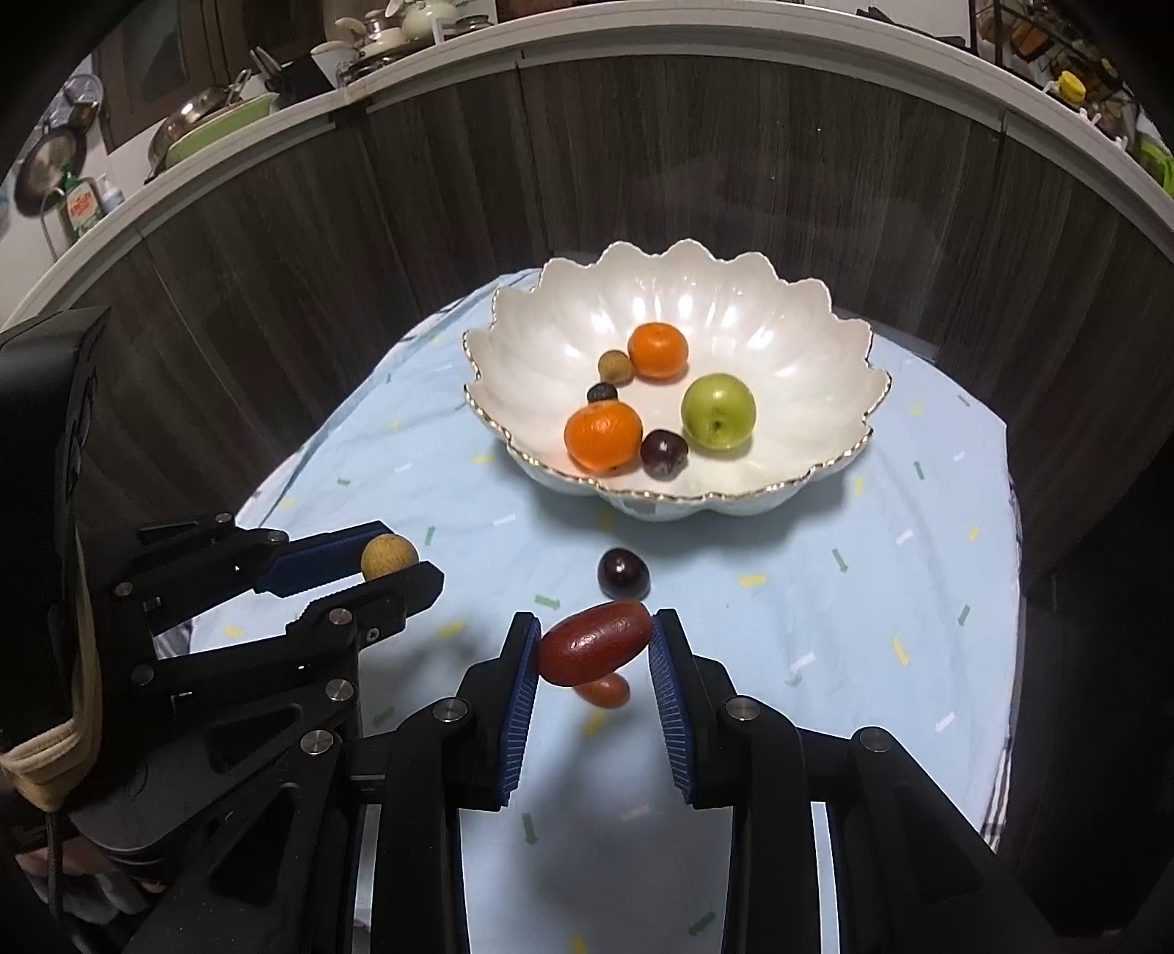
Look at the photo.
- If you were moving the light blue cloth at (x=870, y=601) instead, would you move it left or right, as the camera sees it, to put it dead centre?
[A] right
[B] left
- B
- To set a sponge in the opposite half of the image from the part of the light blue cloth at (x=870, y=601), should the robot put it in the right or left half?
[A] left
[B] right
- A
- By the rule that equal-sized things look smaller with distance, which of two equal-sized objects at these positions would seem smallest, the dark red oblong fruit at (x=605, y=637) or the green apple?
[A] the dark red oblong fruit
[B] the green apple
- B
